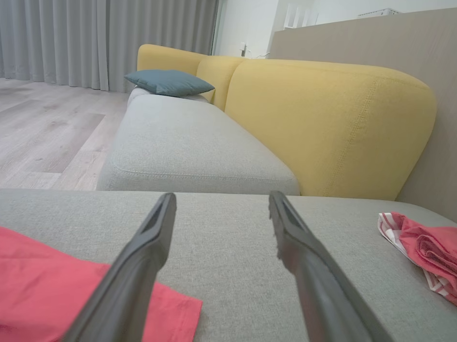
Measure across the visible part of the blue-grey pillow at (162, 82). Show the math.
Real size ≈ 56.2 cm
Opposite edges: (131, 82), (210, 84)
Size in pixels = sqrt((210 - 131)^2 + (84 - 82)^2) = 79 px
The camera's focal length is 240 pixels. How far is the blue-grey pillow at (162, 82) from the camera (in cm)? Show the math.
Depth = focal length * real size / size in pixels = 240 * 56.2 / 79 = 170.7 cm
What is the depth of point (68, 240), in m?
0.274
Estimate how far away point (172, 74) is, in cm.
171.1
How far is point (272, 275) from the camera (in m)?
0.273
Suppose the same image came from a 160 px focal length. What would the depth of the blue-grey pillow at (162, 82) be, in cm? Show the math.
Depth = focal length * real size / size in pixels = 160 * 56.2 / 79 = 113.8 cm
